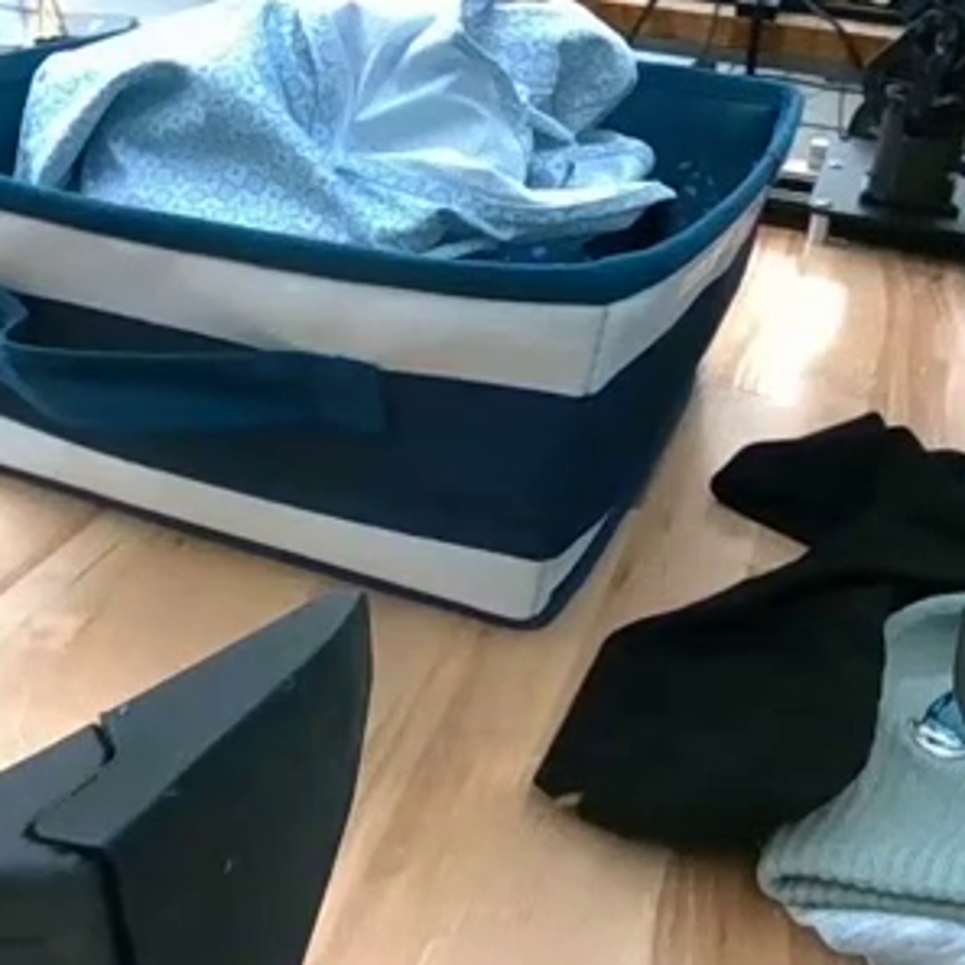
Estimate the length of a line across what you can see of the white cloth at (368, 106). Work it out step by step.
True span ≈ 22.6 cm
Edges: (36, 72), (618, 133)
Span in pixels = √((618 − 36)² + (133 − 72)²) = 585 px
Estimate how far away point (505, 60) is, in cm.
36.8
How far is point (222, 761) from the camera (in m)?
0.07
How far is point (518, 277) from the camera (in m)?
0.24
